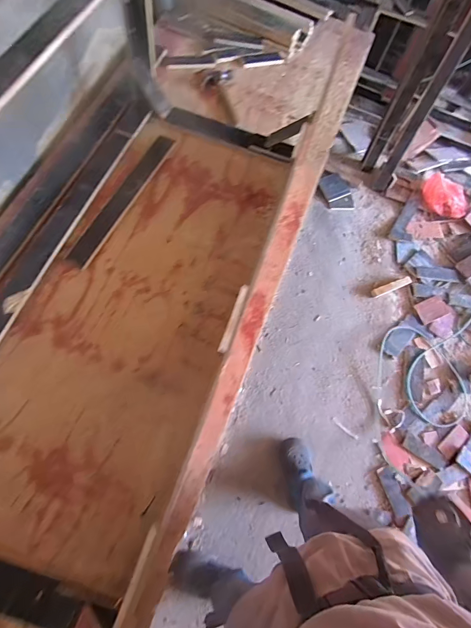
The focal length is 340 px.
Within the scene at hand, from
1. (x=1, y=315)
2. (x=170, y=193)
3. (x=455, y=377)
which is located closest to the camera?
(x=1, y=315)

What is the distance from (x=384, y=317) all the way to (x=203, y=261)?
1.081m

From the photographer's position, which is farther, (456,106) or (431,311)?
(456,106)

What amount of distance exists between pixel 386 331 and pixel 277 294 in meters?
0.548

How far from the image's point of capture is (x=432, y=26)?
1.445 meters

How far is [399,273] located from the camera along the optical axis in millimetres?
1776

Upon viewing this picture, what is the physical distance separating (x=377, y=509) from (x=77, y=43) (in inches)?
76.73

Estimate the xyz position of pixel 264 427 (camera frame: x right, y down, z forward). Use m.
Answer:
(0.122, 0.474, 1.418)

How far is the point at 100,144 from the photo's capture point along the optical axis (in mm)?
1041

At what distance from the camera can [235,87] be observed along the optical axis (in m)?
1.222

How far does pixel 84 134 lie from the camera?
3.482 ft

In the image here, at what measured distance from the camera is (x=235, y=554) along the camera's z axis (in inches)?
49.64

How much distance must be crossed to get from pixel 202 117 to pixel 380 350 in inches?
48.24

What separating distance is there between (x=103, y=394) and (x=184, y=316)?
272 mm

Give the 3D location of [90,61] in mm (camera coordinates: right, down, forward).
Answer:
(-473, -824, 1129)

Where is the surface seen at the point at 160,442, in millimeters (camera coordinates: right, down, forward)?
(-171, 293, 781)

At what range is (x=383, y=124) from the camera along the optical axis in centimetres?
184.0

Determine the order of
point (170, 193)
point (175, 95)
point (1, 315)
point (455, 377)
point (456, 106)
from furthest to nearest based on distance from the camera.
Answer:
point (456, 106), point (455, 377), point (175, 95), point (170, 193), point (1, 315)

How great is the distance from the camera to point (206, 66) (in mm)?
1228

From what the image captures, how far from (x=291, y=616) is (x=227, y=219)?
0.906 m

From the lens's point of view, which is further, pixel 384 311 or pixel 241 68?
pixel 384 311

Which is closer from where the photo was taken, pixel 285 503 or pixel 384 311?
pixel 285 503

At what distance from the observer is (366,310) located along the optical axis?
5.528 ft
